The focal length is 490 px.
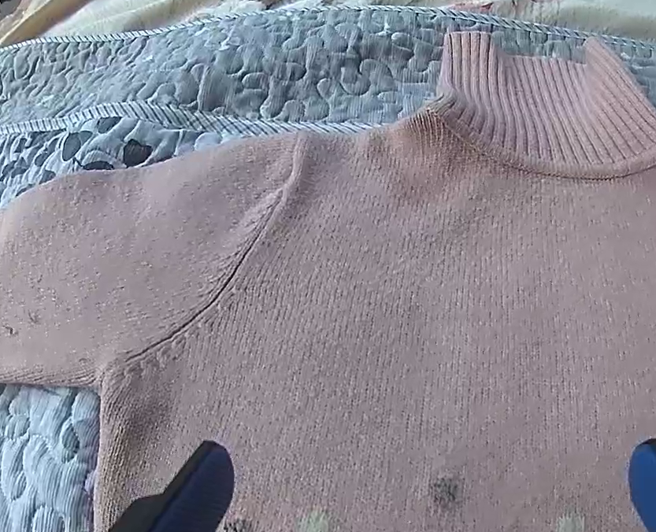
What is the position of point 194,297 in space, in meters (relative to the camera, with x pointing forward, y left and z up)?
(0.248, 0.071, -0.015)

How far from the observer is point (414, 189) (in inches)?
11.22

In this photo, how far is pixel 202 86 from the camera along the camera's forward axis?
0.35 m

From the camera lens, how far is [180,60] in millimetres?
364

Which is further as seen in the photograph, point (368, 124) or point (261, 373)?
point (368, 124)

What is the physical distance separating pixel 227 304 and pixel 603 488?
198mm

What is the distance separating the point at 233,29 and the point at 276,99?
9.6cm

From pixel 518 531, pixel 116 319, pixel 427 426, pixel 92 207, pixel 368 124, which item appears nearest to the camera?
pixel 518 531

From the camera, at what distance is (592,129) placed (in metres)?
0.29

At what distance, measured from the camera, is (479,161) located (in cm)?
28.1

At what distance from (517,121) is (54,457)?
343 millimetres

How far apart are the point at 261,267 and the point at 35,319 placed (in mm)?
143

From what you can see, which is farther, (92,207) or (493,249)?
(92,207)

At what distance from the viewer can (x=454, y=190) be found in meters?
0.28

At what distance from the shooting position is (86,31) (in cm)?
46.7

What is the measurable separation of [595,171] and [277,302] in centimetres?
20.9

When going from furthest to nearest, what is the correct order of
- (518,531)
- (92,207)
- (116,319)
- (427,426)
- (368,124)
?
(368,124) > (92,207) > (116,319) > (427,426) > (518,531)

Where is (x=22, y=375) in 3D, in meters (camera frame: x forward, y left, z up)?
(0.226, 0.175, -0.054)

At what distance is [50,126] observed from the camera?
0.36m

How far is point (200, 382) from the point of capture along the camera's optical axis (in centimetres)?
21.9

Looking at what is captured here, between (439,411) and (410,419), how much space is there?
1.3cm

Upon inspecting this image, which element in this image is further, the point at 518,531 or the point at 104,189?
the point at 104,189

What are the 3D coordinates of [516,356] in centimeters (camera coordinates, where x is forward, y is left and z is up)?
(21.0, -8.7, -4.2)
